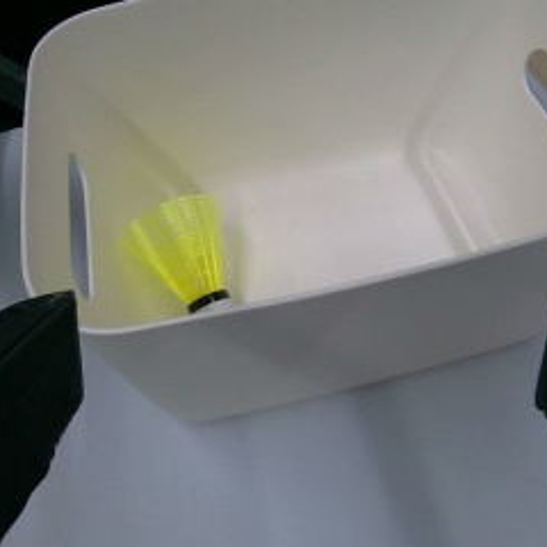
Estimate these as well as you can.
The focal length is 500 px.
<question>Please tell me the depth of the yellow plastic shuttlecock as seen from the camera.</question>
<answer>29.6 cm.</answer>
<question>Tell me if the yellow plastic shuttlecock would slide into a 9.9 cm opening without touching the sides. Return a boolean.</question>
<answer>True</answer>
